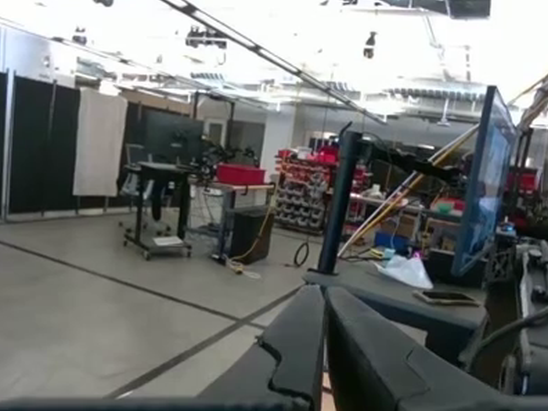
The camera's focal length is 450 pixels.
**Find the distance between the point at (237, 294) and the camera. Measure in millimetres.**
3798 mm

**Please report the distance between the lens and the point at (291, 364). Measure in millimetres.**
65 mm

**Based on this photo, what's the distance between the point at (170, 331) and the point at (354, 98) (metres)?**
3.708 m

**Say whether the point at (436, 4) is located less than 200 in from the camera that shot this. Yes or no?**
yes

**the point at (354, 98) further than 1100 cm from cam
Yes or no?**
no

